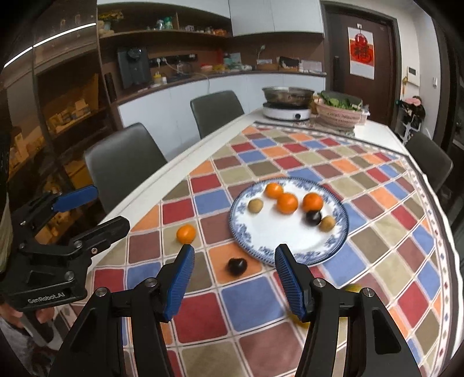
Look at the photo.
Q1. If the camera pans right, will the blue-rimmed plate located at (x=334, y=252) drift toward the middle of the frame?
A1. yes

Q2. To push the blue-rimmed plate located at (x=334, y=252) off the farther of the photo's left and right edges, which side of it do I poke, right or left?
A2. right

